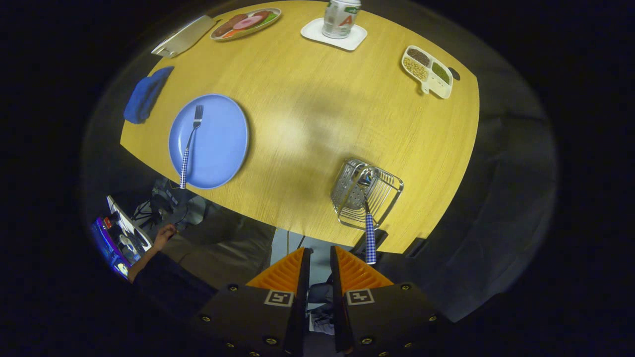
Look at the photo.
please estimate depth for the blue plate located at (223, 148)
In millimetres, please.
Approx. 271 mm
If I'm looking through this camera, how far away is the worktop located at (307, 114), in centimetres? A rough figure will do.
Approx. 27 cm
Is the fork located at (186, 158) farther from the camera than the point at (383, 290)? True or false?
True
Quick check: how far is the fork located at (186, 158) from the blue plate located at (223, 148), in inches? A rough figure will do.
Approx. 4 in
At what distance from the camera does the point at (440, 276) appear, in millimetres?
Approx. 505 mm
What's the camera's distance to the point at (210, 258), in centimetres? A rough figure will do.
Approx. 30 cm
